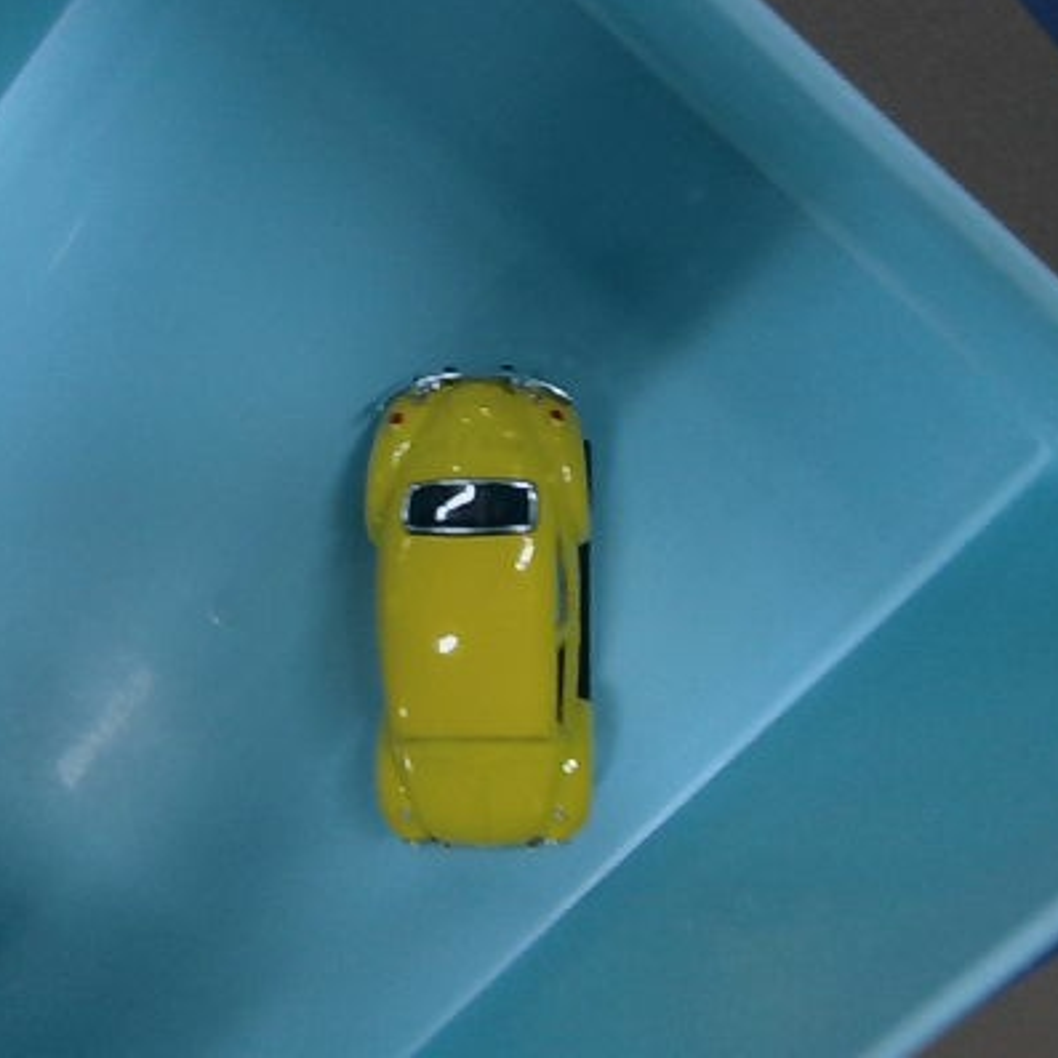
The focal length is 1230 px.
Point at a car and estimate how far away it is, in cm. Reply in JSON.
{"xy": [481, 459], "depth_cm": 24.1}
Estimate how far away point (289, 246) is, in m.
0.265
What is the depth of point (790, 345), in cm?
25.7
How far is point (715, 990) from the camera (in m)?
0.227
